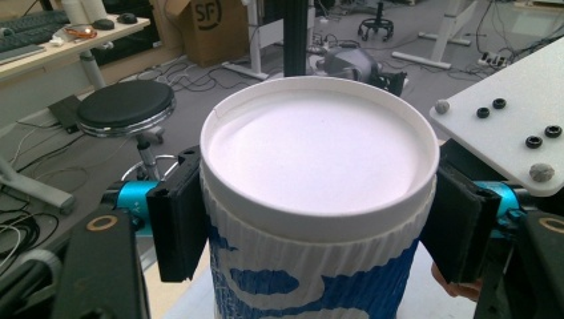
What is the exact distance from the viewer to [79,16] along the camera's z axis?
3.959 feet

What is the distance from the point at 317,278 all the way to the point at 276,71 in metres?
2.495

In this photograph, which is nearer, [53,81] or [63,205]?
[63,205]

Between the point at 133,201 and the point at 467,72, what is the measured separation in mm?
2939

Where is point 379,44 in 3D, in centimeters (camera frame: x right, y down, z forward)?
(100.9, -119.3, 297.9)

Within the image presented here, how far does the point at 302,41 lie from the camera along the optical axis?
128.3 cm

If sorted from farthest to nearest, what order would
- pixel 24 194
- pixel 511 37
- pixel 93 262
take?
pixel 511 37, pixel 24 194, pixel 93 262

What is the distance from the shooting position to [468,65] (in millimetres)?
2528

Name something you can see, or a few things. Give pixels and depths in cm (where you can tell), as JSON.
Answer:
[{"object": "white lid", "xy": [318, 150]}, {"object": "topmost cup", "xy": [319, 219], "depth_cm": 6.0}]

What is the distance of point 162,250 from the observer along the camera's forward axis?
7.8 cm

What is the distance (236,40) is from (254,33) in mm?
525

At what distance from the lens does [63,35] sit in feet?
3.609

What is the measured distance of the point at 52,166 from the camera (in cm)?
150.9

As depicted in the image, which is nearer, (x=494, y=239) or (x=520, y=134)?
(x=494, y=239)

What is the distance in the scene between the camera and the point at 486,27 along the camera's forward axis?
10.580 feet

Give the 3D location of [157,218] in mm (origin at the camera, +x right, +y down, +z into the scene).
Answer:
(-33, 16, 76)

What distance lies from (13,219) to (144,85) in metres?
0.842

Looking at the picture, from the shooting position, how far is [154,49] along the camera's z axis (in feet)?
8.038
